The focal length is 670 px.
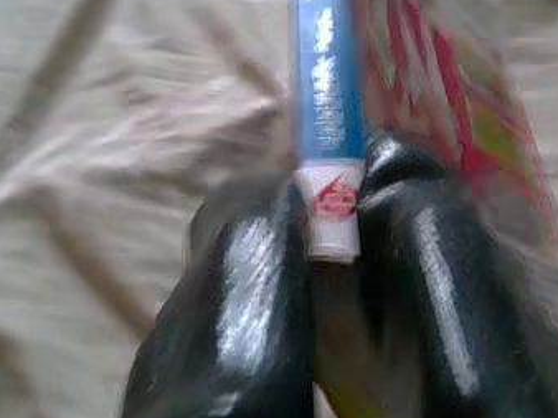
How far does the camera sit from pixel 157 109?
413 mm

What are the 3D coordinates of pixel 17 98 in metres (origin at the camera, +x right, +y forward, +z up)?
(-0.177, 0.445, 0.075)

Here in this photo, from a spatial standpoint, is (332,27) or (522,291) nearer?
(522,291)

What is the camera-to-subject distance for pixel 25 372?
310 mm

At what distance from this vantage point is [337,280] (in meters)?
0.085

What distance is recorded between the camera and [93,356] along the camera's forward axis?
0.313m

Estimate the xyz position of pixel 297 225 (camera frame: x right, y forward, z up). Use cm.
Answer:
(0.2, 7.4, -0.2)

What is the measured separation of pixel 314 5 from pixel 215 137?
0.274 metres

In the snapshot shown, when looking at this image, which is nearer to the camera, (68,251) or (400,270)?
(400,270)

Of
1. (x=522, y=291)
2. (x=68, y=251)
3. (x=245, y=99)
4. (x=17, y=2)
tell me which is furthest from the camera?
(x=17, y=2)

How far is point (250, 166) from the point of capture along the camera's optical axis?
1.225ft

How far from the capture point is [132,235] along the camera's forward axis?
13.81 inches

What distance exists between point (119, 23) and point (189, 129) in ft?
0.484

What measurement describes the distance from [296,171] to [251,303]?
0.114 ft

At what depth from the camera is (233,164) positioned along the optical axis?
0.374m

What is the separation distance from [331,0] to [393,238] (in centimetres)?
5.7

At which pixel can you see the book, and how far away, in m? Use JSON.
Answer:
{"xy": [324, 38], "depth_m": 0.109}

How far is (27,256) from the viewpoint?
35.2 centimetres
